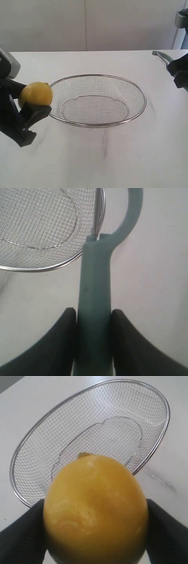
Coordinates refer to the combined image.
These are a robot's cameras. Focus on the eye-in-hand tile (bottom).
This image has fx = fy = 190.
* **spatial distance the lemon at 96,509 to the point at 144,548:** 34 mm
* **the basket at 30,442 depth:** 378 mm
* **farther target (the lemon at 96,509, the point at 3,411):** the point at 3,411
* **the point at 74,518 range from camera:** 90 mm
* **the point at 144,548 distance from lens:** 100 mm
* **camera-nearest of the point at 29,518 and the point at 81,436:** the point at 29,518
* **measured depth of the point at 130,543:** 90 mm
